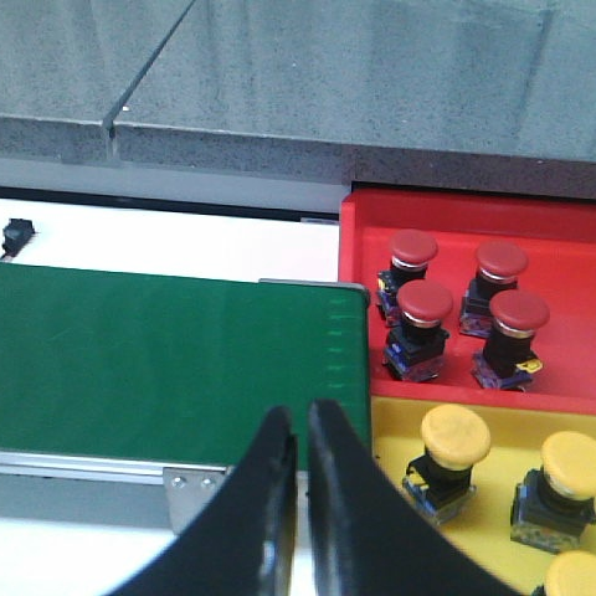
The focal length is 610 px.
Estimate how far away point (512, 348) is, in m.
0.413
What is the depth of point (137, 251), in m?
0.572
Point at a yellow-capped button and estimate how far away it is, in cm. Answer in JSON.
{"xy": [576, 571], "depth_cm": 27.8}
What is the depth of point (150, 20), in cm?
75.6
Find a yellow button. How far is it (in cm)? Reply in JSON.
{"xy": [455, 433], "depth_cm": 33.2}
